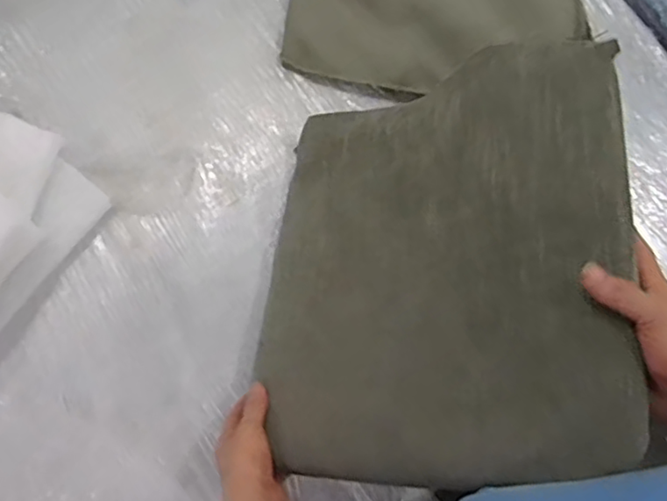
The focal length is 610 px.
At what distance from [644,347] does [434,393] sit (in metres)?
0.178

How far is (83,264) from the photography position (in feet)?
2.744

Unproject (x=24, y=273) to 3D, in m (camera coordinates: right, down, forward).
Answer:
(-0.402, 0.029, 0.811)

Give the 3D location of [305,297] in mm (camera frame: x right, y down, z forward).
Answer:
(-33, 55, 722)

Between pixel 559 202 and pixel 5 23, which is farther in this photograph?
pixel 5 23

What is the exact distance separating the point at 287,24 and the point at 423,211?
0.449 metres

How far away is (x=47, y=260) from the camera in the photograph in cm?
81.7

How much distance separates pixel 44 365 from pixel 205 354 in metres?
0.207

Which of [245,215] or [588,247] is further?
[245,215]

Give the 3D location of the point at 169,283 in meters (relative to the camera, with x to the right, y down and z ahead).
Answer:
(-0.220, 0.044, 0.832)

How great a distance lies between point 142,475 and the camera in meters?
0.765

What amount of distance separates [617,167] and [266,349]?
433 mm

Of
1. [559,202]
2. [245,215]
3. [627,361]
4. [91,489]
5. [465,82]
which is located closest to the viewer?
[627,361]

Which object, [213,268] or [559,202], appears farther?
[213,268]

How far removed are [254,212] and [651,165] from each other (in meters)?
0.578

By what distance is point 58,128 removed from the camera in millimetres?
879

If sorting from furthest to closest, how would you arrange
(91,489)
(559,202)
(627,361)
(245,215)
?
1. (245,215)
2. (91,489)
3. (559,202)
4. (627,361)

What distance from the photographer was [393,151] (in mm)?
706

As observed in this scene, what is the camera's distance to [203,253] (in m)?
0.846

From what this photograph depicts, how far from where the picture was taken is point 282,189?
0.873 m

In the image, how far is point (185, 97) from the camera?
910mm

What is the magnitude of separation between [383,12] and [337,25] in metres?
0.069

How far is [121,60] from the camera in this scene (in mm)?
920
